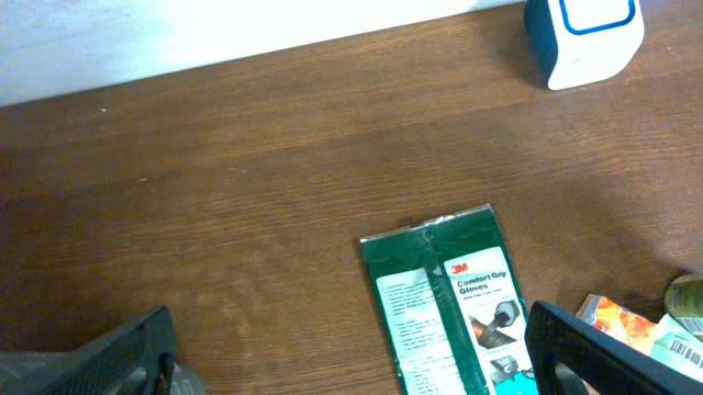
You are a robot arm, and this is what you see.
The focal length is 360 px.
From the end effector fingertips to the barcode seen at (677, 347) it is 14 inches.
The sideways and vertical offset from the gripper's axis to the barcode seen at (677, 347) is 11 inches right and 7 inches down.
